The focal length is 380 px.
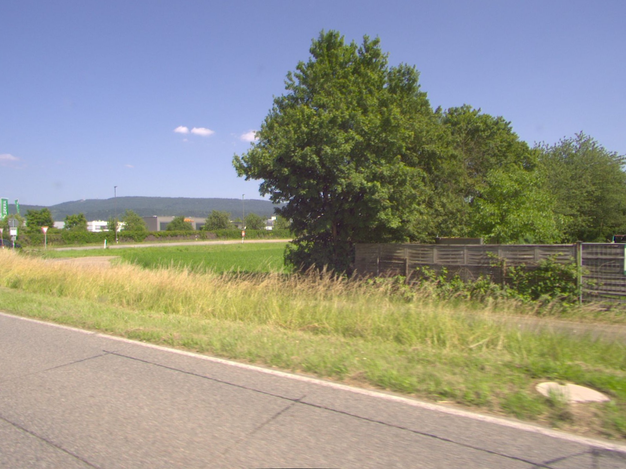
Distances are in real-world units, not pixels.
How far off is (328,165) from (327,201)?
106 inches

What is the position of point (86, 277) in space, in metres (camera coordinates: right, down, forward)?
(-7.80, 1.42, 12.85)

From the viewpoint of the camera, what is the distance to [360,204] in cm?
1307

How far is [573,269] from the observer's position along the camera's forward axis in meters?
11.4

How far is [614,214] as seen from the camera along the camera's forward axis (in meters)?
48.0

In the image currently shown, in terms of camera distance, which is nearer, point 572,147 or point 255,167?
point 255,167

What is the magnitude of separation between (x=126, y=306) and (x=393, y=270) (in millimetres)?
9008

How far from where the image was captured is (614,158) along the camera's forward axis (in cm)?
4283

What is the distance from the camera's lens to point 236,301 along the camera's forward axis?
26.8ft

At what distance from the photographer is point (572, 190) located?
1585 inches

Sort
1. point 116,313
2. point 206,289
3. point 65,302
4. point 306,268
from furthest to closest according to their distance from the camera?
point 306,268
point 65,302
point 206,289
point 116,313

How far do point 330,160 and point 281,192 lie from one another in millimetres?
2272

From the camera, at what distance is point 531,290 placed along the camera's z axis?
11937 millimetres

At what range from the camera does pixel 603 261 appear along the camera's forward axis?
1129cm

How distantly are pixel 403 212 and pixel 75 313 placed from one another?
11.3 meters

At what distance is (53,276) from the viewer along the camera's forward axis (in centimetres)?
1368

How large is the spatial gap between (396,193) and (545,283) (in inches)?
218

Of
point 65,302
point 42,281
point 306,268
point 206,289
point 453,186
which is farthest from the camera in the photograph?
point 453,186

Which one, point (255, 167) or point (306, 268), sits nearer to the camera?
point (255, 167)

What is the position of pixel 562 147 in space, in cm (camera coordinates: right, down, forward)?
(2976, -1000, 4769)

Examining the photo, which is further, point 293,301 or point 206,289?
point 206,289

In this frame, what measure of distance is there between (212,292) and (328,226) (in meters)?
5.02

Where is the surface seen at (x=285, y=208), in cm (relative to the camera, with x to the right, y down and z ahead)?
(-113, -99, 1531)
